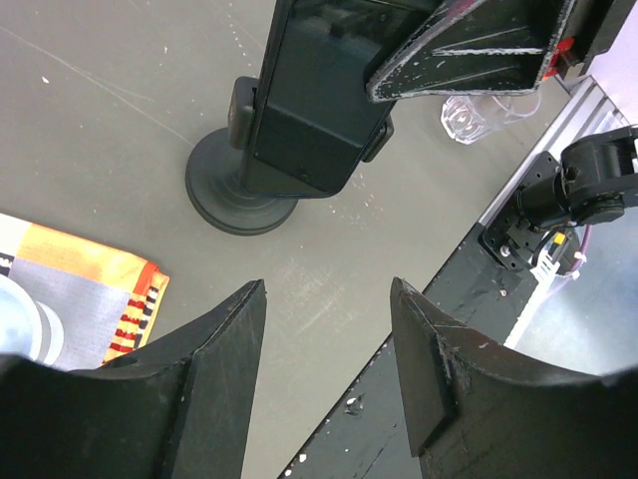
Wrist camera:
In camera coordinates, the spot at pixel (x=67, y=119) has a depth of 35 centimeters.
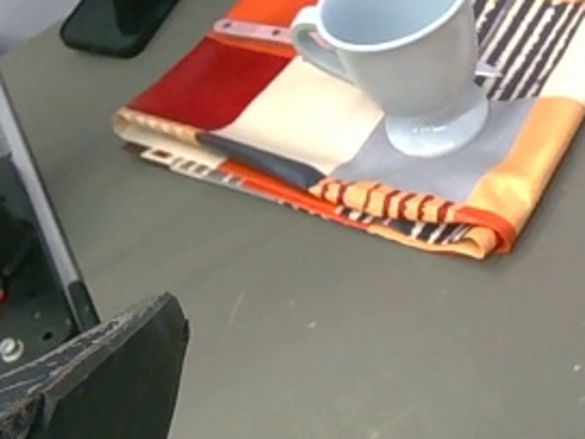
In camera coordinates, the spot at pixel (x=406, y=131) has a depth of 49 centimeters.
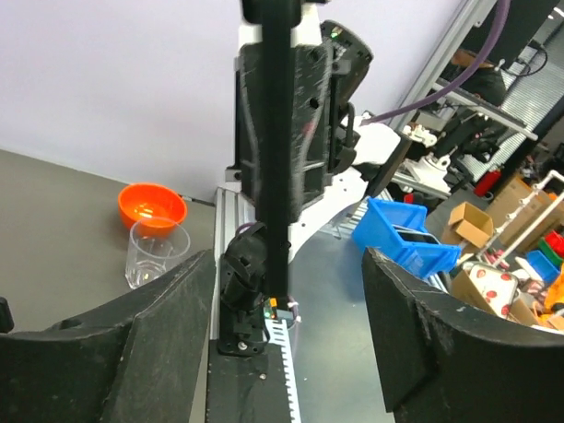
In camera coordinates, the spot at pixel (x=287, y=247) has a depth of 16 centimeters.
